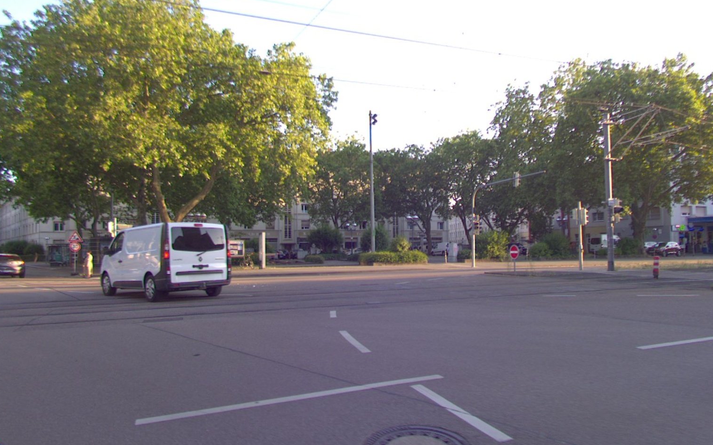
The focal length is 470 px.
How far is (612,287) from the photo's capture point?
13470 millimetres

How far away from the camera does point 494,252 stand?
38703mm

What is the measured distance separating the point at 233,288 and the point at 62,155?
2522 cm

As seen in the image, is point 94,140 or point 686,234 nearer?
point 94,140

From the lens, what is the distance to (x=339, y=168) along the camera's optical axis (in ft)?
210

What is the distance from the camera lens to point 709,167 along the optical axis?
132ft

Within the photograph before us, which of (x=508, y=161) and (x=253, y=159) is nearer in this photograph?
(x=253, y=159)

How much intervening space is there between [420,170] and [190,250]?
61.3 meters

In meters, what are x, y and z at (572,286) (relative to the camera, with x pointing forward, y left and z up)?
(14.41, -6.79, -1.95)

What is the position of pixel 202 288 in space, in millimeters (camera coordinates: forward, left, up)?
(11301, 3617, -1531)

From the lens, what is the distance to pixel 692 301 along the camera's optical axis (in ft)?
33.2

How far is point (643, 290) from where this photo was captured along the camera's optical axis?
12.4 metres

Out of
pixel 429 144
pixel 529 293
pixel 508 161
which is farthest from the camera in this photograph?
pixel 429 144

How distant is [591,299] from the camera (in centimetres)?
1106

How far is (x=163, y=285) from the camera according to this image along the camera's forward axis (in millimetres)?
11531

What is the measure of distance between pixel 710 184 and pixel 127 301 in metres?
49.2

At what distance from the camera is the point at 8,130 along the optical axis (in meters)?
25.4

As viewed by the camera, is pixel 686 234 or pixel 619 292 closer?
pixel 619 292

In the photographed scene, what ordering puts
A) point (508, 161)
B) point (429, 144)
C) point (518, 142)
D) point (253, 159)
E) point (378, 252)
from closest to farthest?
point (253, 159), point (378, 252), point (508, 161), point (518, 142), point (429, 144)

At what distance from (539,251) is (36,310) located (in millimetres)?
38176

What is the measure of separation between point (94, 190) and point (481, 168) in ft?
156

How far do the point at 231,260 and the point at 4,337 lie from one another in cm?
506

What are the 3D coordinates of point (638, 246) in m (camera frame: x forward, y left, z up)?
(44.90, -27.82, -2.30)
